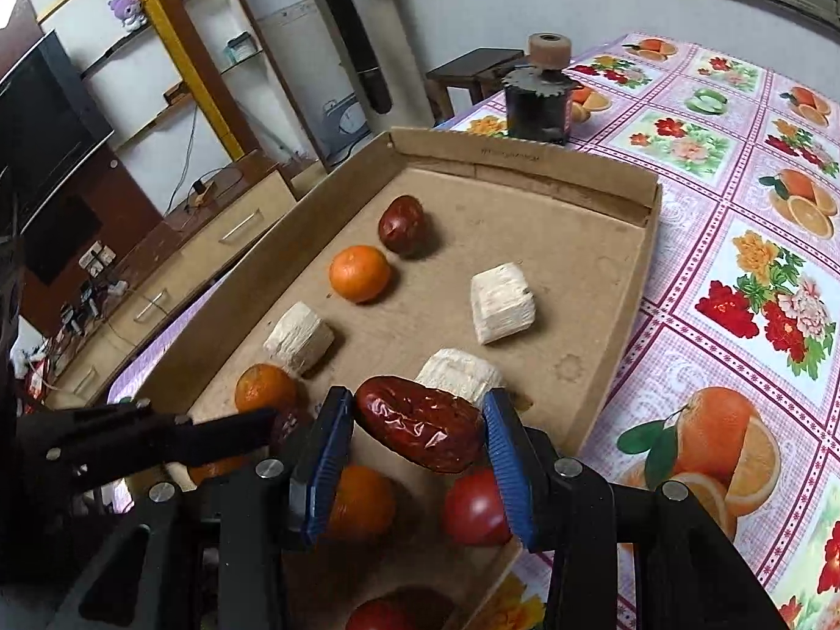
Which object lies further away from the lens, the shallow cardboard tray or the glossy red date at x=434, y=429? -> the shallow cardboard tray
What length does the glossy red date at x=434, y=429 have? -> 4.3 cm
